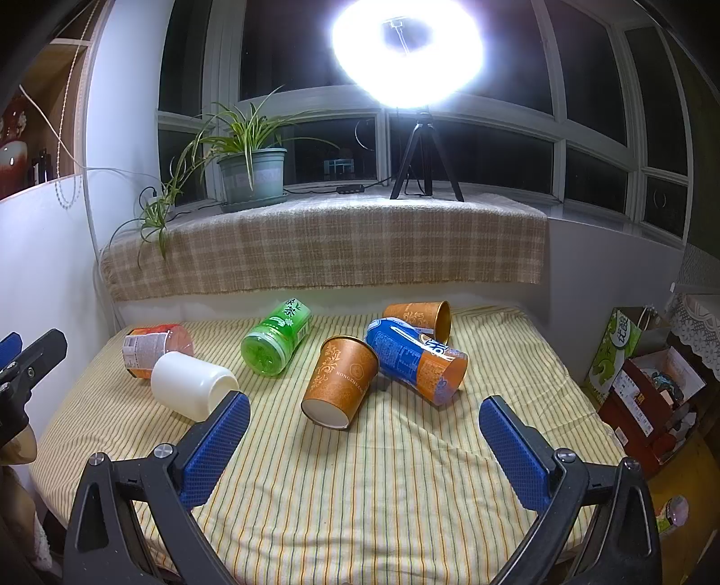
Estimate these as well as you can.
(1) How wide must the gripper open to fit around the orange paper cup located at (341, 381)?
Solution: It's about 61 millimeters across.
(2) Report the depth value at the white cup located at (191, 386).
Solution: Somewhere near 241 millimeters.
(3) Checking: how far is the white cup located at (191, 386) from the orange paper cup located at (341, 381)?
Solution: Approximately 159 millimeters.
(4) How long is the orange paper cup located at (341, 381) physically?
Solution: That's around 101 millimeters.
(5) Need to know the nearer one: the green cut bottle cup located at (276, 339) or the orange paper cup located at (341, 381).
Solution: The orange paper cup, it seems.
